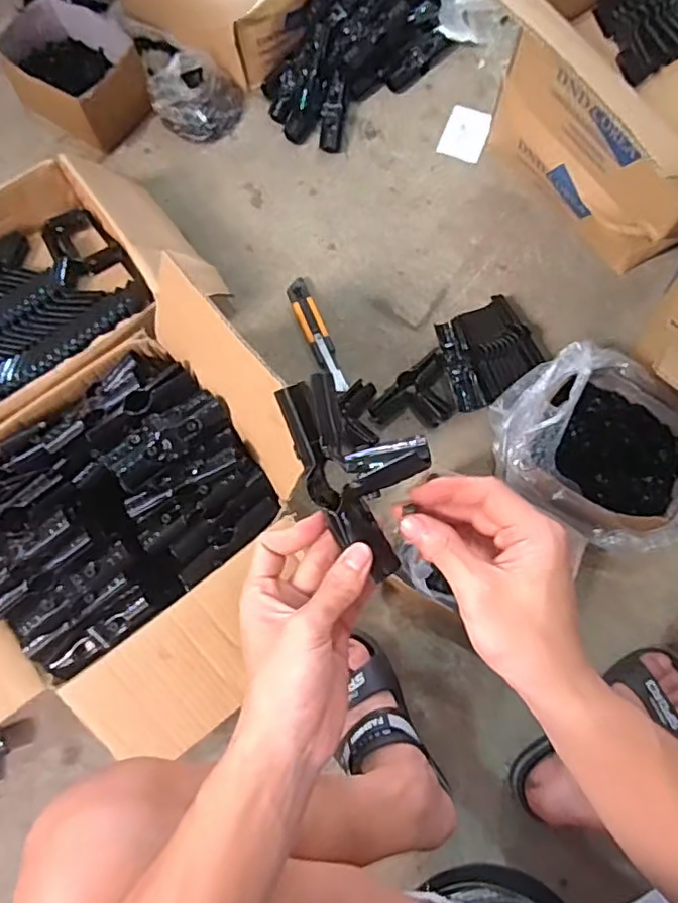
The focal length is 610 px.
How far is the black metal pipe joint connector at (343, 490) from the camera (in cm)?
38.0
